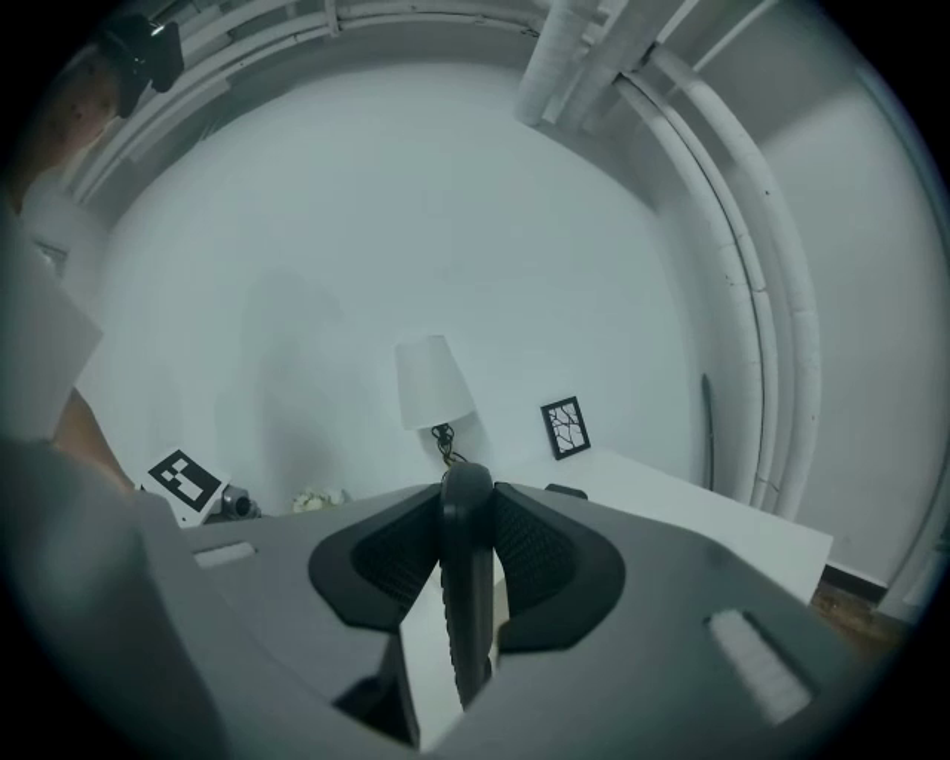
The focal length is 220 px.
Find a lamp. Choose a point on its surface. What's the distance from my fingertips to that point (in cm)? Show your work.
Where the fingertips would meet: at (459, 480), depth ≈ 10.7 cm
Lamp: at (434, 392), depth ≈ 42.9 cm
Ahead = object depth - fingertip depth = 42.9 - 10.7 = 32.2 cm
Right of the fingertips ≈ -6.9 cm
Down from the fingertips ≈ -2.0 cm
Straight-line distance = sqrt(ahead^2 + right^2 + down^2) = sqrt(32.2^2 + (-6.9)^2 + (-2.0)^2) = 33.0 cm
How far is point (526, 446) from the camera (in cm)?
59.8
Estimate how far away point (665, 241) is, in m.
0.709
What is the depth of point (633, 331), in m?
0.663
